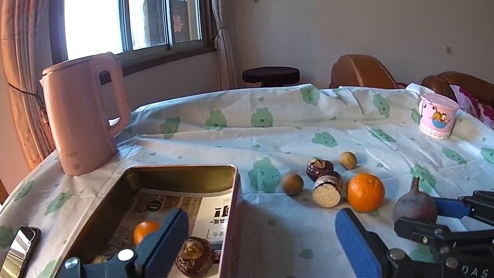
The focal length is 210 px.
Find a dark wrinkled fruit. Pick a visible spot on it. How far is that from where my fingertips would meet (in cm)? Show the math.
Where the fingertips would meet: pixel (260, 209), depth ≈ 13.1 cm
Dark wrinkled fruit: pixel (318, 167), depth ≈ 26.8 cm
Ahead = object depth - fingertip depth = 26.8 - 13.1 = 13.7 cm
Right of the fingertips ≈ 7.4 cm
Down from the fingertips ≈ -1.7 cm
Straight-line distance = √(ahead² + right² + down²) = √(13.7² + 7.4² + (-1.7)²) = 15.7 cm
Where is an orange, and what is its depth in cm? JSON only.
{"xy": [364, 191], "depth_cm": 20.7}
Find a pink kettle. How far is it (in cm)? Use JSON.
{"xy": [83, 132], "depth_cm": 29.2}
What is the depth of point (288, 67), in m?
2.22
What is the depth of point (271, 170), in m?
0.29
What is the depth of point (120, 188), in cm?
21.6
